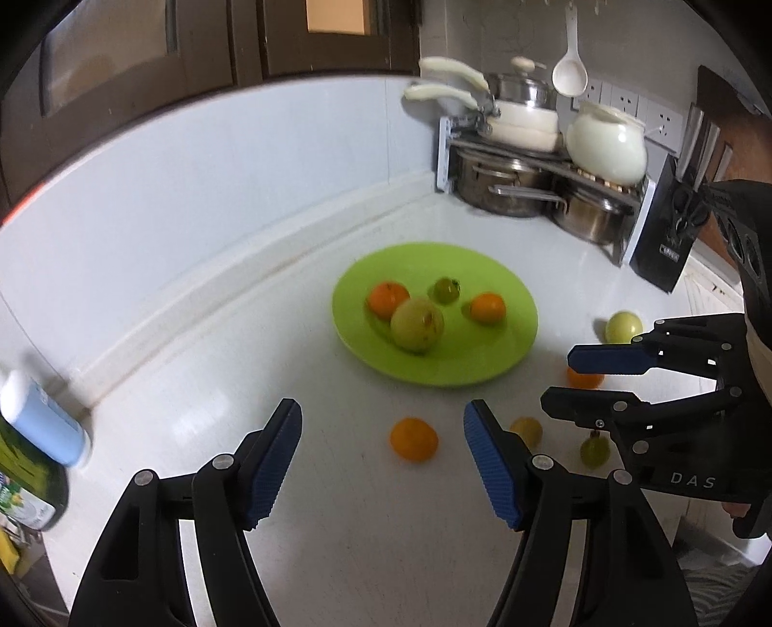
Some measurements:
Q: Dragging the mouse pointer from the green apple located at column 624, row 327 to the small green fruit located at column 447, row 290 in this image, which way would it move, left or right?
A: left
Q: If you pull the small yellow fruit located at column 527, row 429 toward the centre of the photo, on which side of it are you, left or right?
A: left
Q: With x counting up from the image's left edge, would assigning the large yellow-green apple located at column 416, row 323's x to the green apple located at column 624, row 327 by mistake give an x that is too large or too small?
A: too small
